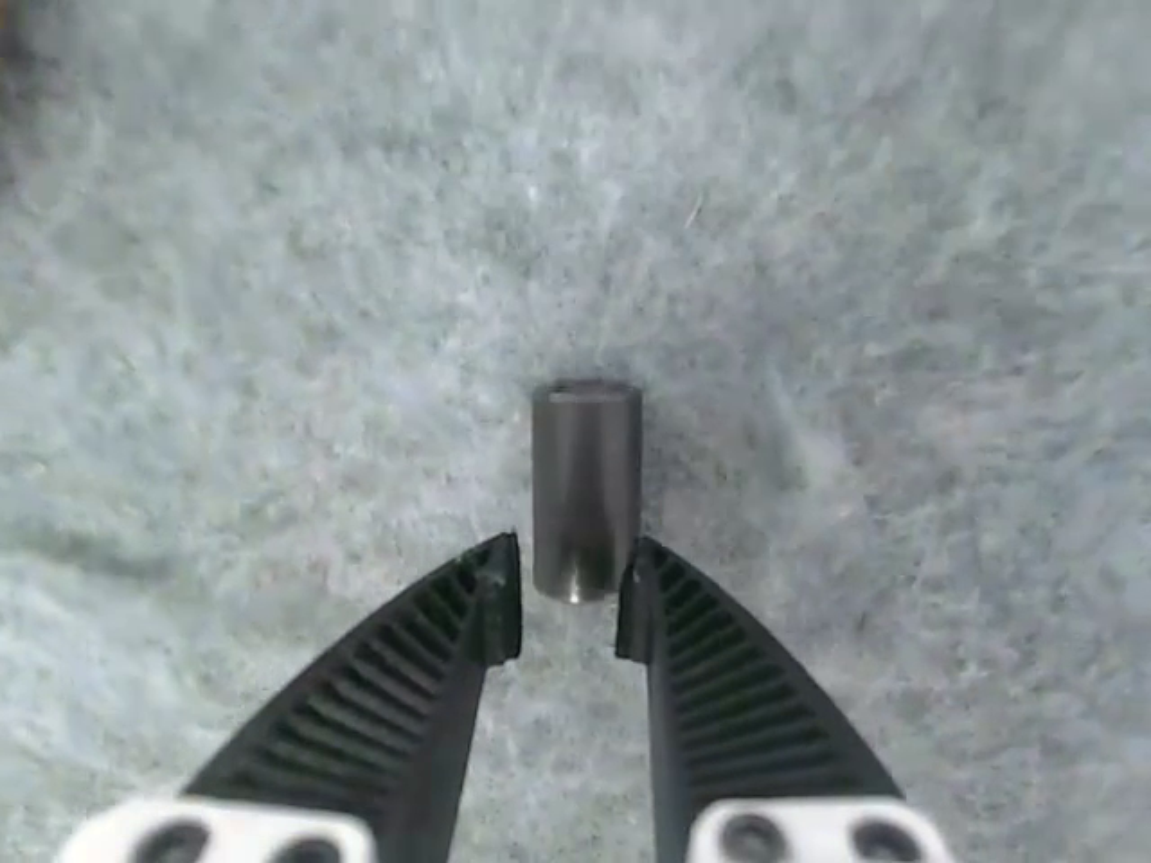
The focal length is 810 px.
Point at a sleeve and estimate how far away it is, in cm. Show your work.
Pixel: (587, 470)
Opposite edges: (533, 490), (641, 490)
Apparent span = 641 - 533 = 108 px
Actual span ≈ 1.7 cm
Depth = focal length × actual span / apparent span = 810 × 1.7 / 108 = 12.8 cm
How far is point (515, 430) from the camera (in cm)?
14.0
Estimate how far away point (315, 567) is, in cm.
14.4
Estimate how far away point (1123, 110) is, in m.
0.129
